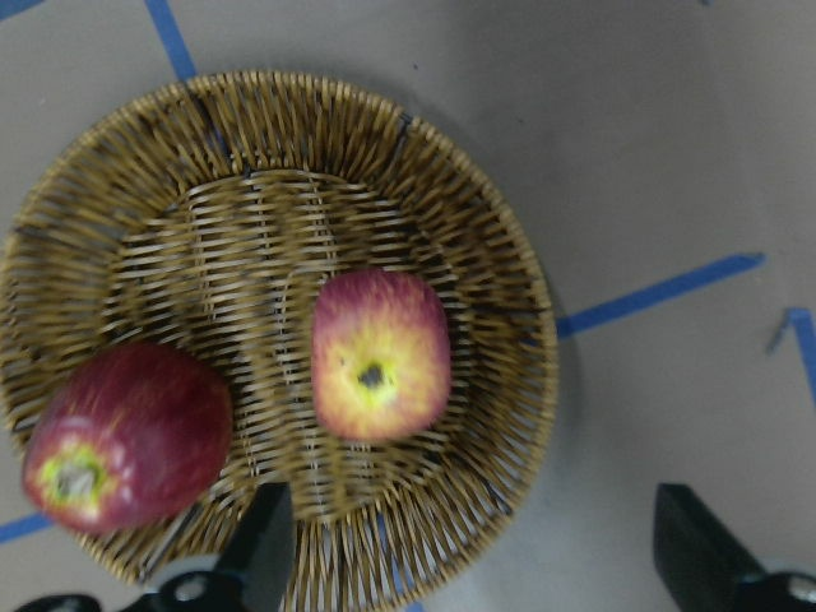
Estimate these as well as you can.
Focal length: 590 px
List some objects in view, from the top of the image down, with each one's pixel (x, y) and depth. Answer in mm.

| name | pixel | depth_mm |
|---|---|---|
| wicker basket | [207, 217] | 279 |
| red apple | [381, 366] | 224 |
| red apple | [138, 431] | 224 |

